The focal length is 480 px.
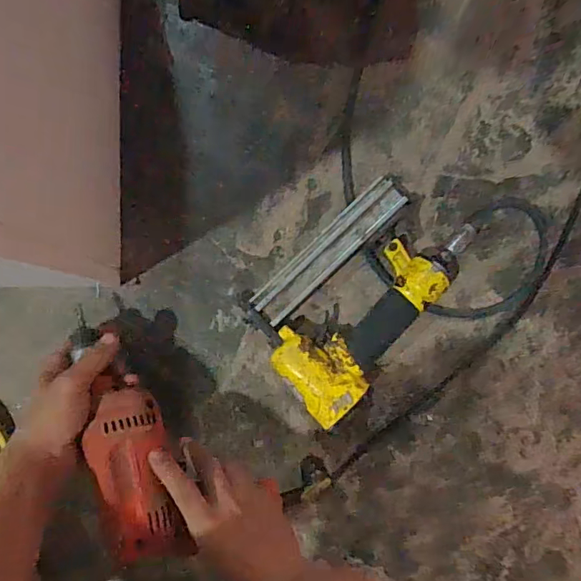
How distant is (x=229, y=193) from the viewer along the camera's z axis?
533 mm

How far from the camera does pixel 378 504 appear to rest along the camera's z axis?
1.723 feet

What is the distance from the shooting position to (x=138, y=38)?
528 mm

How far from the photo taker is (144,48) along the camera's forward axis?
52.8cm

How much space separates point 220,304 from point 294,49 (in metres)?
0.289

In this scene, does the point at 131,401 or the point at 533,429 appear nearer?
the point at 131,401

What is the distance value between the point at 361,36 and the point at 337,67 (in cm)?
4.1

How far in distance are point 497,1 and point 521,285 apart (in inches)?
12.32

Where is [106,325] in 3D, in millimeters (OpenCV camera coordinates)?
(-196, 39, 501)

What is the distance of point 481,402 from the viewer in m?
0.541

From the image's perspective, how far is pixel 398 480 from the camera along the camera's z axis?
53.0 cm

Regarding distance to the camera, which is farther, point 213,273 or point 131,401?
point 213,273

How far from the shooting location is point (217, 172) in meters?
0.535

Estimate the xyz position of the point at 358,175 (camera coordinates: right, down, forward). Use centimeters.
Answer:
(7.4, -12.3, 54.5)

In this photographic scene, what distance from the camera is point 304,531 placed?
51.4 centimetres

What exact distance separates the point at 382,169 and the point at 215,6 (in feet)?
0.807

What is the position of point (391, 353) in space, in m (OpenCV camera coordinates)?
(0.112, 0.072, 0.532)

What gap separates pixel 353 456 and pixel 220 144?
1.232 ft

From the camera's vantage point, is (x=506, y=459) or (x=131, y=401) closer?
(x=131, y=401)

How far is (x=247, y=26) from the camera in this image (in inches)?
21.63

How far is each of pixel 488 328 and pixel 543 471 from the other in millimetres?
179
